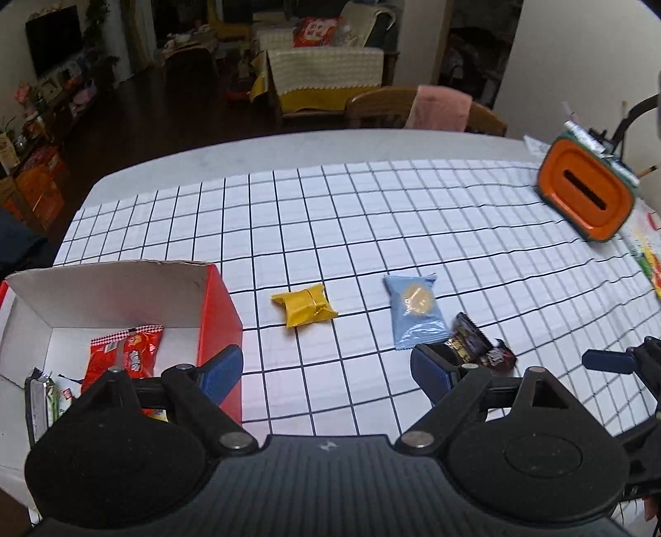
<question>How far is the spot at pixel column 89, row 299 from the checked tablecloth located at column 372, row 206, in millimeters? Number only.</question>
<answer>371</answer>
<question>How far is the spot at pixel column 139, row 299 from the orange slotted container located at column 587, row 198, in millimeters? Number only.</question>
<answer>654</answer>
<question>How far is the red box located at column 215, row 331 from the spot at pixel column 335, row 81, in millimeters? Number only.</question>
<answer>1862</answer>
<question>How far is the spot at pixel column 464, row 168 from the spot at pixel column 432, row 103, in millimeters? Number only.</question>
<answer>293</answer>
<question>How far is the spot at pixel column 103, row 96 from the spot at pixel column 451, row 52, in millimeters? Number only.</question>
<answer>4067</answer>
